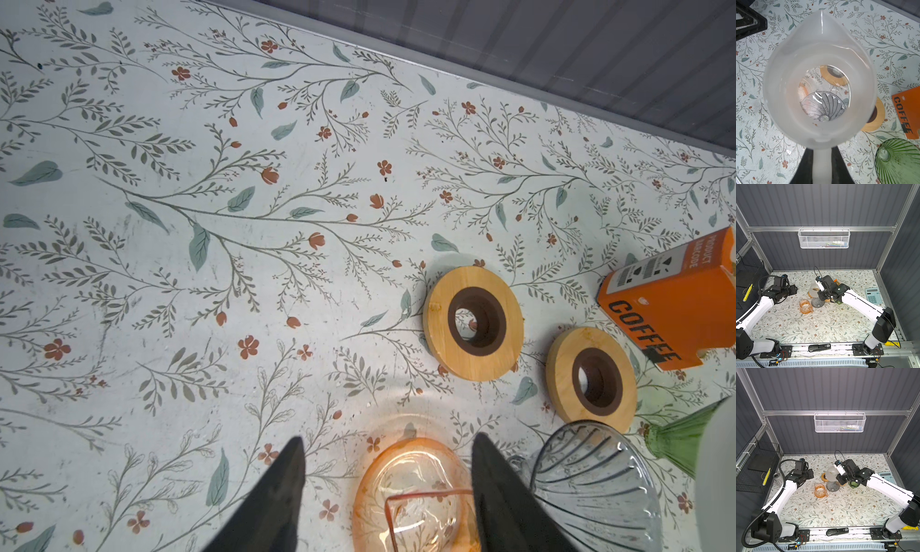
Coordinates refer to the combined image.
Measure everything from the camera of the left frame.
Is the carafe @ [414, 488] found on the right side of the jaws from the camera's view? yes
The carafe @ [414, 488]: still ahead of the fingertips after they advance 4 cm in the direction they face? yes
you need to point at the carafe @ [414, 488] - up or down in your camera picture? Seen from the hand camera, aiming at the carafe @ [414, 488] calls for a shift down.
